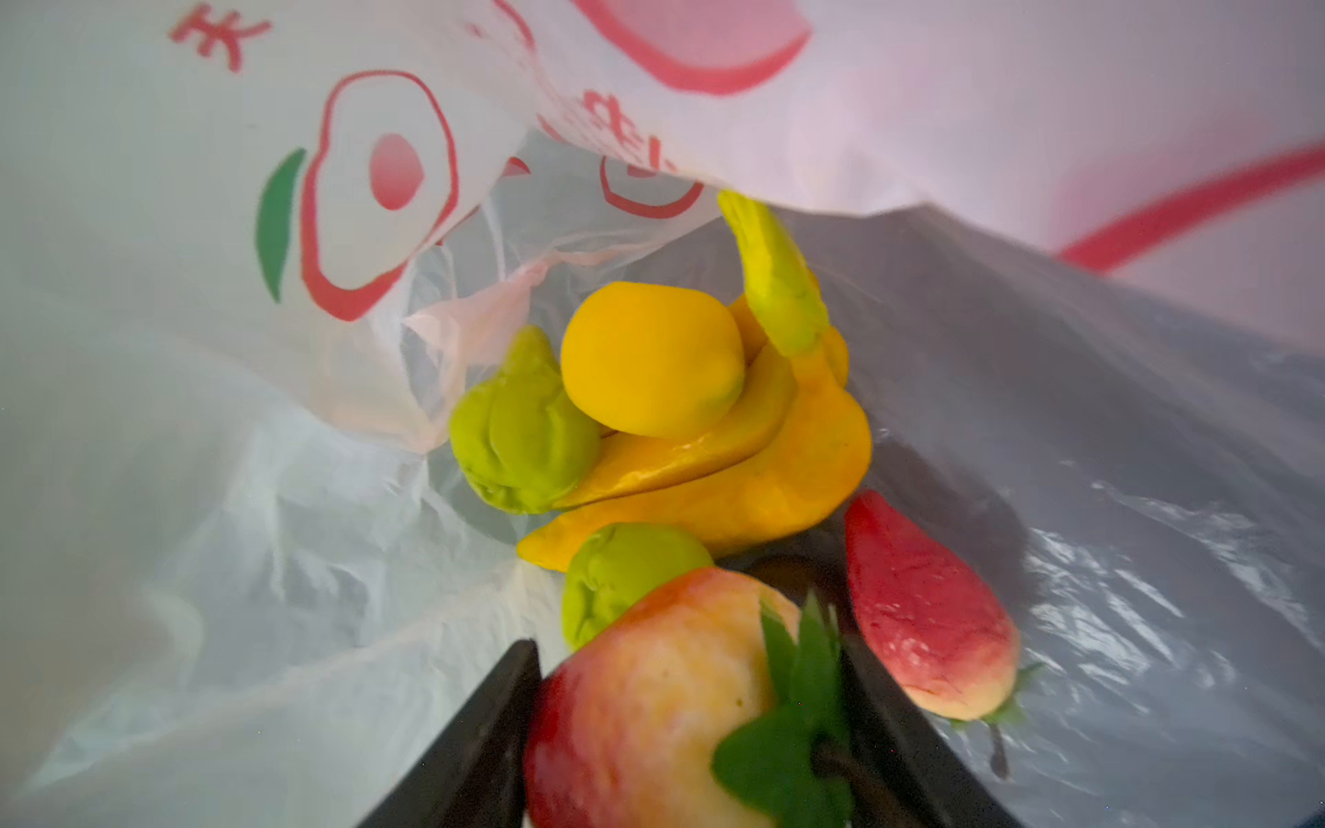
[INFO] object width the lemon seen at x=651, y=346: 7 centimetres
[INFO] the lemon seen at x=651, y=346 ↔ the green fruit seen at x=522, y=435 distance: 7 centimetres
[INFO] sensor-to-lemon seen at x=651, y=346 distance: 18 centimetres
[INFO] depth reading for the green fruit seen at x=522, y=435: 20 centimetres
